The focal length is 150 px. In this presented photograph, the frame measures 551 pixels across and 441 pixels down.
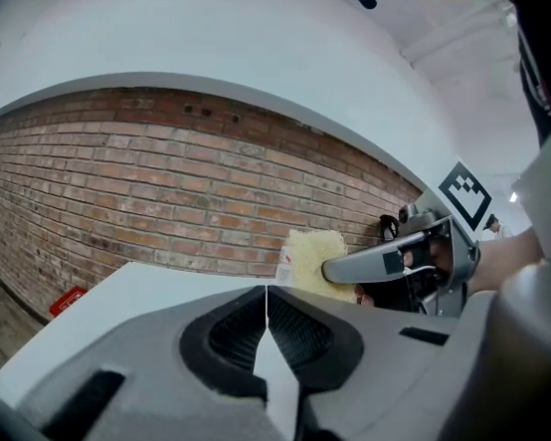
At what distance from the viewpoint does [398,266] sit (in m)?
0.11

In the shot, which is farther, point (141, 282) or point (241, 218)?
point (241, 218)

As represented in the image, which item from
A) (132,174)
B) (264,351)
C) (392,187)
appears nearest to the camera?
(264,351)

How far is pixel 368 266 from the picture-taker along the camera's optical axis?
12.4cm

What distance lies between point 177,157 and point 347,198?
78.7cm

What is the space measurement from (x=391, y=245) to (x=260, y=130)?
1.980ft

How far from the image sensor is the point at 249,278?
1.935ft

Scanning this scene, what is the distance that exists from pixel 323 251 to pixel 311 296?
0.246 feet

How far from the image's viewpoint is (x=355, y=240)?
781 millimetres

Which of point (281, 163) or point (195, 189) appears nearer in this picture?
point (195, 189)

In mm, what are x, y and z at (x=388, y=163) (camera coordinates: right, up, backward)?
(663, 321, -736)

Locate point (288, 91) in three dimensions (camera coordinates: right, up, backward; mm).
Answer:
(55, 456, -428)

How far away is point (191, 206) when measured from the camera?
497 mm

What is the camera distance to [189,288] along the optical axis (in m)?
0.41

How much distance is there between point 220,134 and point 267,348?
26.48 inches

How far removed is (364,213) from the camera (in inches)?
30.96

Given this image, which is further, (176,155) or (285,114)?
(285,114)

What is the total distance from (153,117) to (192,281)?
0.64m

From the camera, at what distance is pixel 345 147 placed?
2.302ft

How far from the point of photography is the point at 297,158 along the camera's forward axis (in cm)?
61.8

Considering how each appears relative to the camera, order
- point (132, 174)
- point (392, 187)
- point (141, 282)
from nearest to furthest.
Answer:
point (141, 282), point (132, 174), point (392, 187)

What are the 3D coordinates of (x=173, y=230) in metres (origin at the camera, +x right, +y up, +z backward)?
(-0.373, -0.040, -0.482)

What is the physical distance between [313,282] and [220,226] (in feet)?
1.52
